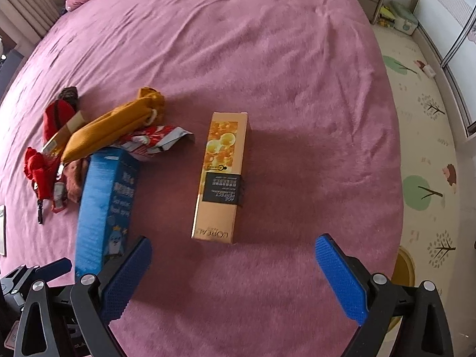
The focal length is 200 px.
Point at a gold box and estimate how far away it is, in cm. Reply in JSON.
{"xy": [222, 178], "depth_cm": 17.7}
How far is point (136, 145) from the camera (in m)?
0.201
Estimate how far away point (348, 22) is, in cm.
25.4
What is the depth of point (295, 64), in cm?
24.0
